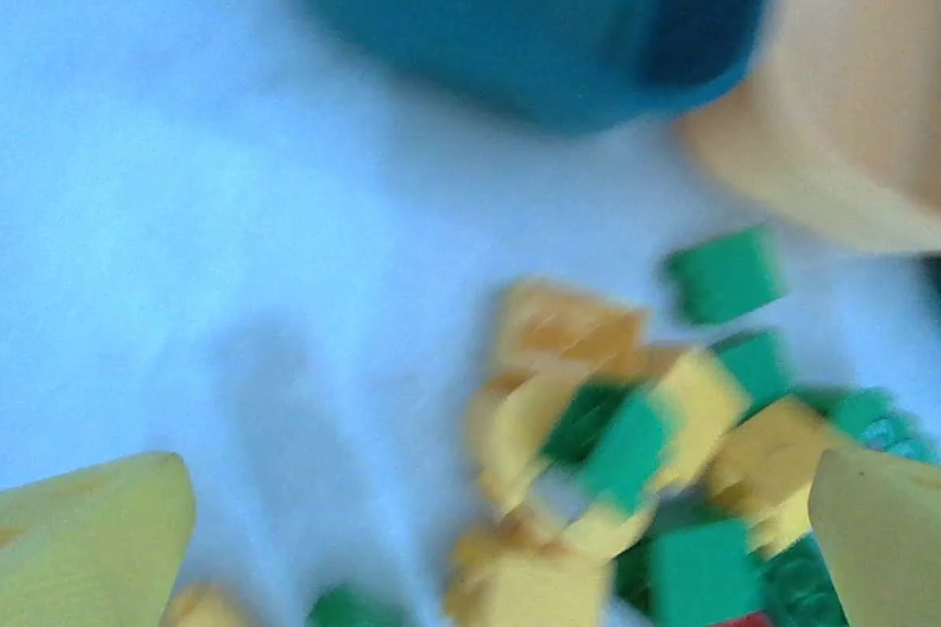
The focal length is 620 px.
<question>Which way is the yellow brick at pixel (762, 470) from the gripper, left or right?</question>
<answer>Right, judging by the image.</answer>
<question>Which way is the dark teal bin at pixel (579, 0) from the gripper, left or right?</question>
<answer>Right, judging by the image.</answer>
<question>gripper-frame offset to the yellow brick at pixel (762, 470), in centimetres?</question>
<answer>You'd move 9.3 centimetres right, 9.2 centimetres down and 9.2 centimetres forward.</answer>
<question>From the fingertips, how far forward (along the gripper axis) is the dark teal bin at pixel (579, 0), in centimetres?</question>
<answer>That'd be 20.3 centimetres.</answer>
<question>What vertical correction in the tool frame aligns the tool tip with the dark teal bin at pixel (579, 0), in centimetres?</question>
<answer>It's 5.4 centimetres up.</answer>
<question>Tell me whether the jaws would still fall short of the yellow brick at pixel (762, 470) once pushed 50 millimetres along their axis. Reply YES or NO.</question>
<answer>YES.</answer>
